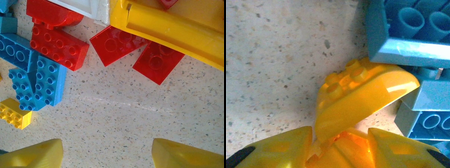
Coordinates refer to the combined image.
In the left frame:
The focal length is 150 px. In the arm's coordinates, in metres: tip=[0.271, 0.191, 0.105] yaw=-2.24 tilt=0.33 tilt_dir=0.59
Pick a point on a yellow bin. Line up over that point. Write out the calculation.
Yellow bin: at (172, 26)
Going straight down, the gripper lands at: (130, 93)
Offset right in the picture ≈ 0.033 m
Offset up in the picture ≈ 0.072 m
Picture right, in the arm's axes = (cos(yaw), sin(yaw)) = (cos(-2.24), sin(-2.24)) = (-0.620, -0.784)
Picture up, in the arm's axes = (-sin(yaw), cos(yaw)) = (0.784, -0.620)
Move = offset right × picture right + offset up × picture up = 0.033 × (-0.620, -0.784) + 0.072 × (0.784, -0.620) = (0.036, -0.071) m
Goal = tip + move = (0.271, 0.191) + (0.036, -0.071) = (0.307, 0.120) m
Distance to move = √(0.036² + (-0.071)²) = 0.080 m
Lined up before the move (within 0.02 m)? 0.080 ≥ 0.02, so no
